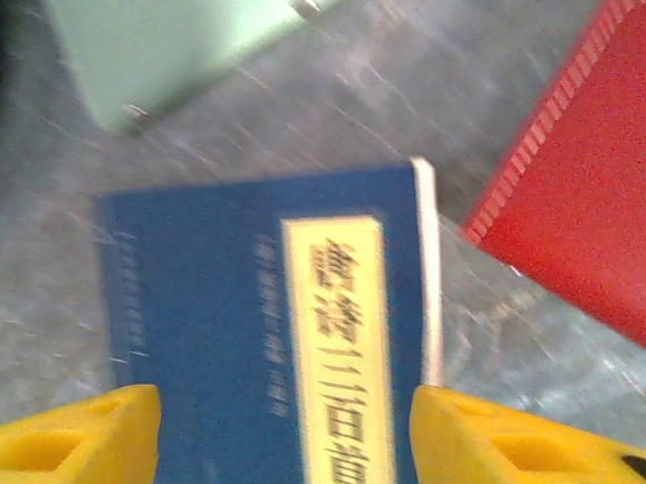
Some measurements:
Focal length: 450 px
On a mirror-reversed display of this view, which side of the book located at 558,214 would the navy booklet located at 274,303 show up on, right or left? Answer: right
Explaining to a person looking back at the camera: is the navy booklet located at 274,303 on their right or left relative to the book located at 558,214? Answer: right
